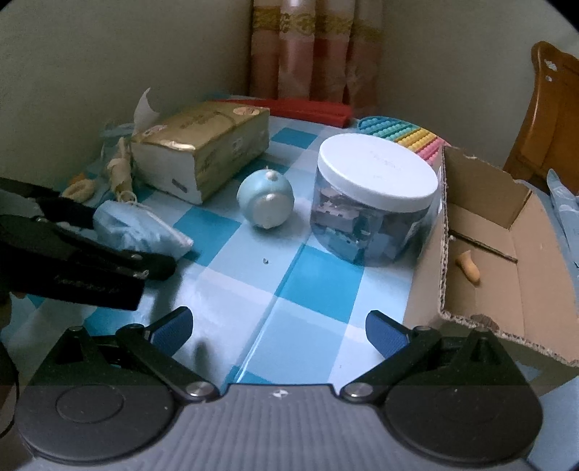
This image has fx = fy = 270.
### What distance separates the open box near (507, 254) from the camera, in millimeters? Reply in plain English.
From the viewpoint of this photo, the open box near (507, 254) is 220 millimeters away.

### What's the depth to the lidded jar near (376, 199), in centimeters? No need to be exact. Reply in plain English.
In camera coordinates, the lidded jar near (376, 199) has a depth of 17 centimeters.

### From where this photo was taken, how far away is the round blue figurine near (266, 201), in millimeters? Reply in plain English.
The round blue figurine near (266, 201) lies at roughly 204 millimeters from the camera.

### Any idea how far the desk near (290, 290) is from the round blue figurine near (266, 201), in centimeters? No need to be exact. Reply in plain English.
The distance of the desk near (290, 290) from the round blue figurine near (266, 201) is about 7 centimeters.

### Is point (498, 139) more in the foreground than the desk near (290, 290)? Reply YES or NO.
NO

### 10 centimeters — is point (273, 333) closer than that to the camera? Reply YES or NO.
NO

